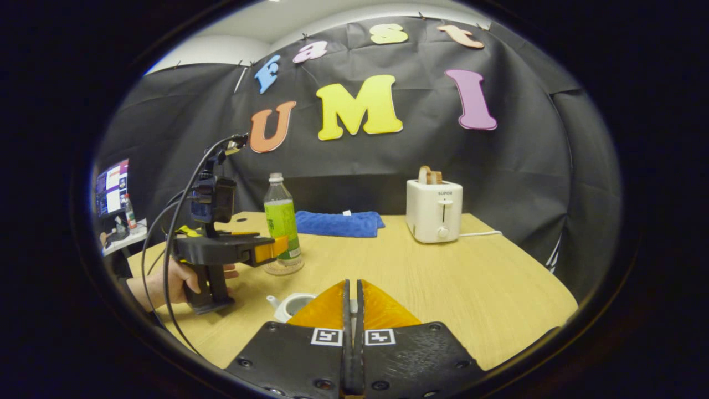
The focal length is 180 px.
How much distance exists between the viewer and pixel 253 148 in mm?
922

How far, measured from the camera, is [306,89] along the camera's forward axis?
71.5cm

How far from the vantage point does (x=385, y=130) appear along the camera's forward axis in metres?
0.629

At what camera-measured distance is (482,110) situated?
16.50 inches

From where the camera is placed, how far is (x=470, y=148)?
525 millimetres

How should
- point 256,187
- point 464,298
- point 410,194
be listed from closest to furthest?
point 464,298, point 410,194, point 256,187

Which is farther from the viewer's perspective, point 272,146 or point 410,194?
point 272,146

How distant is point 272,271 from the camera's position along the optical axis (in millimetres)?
335

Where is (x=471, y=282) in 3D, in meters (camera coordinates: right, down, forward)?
(0.211, 0.131, 0.253)

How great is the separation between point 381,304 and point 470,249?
390 millimetres

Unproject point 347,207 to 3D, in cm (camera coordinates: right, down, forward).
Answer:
(-2.1, -4.8, 79.1)

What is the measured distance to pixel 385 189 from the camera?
703mm

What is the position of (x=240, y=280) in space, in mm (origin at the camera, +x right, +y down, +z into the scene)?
(-227, 146, 296)

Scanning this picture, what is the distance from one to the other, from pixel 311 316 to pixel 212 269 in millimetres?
190

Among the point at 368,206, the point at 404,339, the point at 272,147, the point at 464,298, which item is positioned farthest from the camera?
the point at 272,147

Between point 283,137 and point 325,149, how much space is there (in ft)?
0.948

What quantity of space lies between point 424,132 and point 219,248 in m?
0.705

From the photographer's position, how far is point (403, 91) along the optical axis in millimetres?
544

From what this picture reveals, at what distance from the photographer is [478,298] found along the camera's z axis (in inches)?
8.13

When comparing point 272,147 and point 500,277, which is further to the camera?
point 272,147

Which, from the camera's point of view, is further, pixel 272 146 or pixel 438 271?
pixel 272 146

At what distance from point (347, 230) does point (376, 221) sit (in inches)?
5.03

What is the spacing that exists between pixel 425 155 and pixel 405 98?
278mm
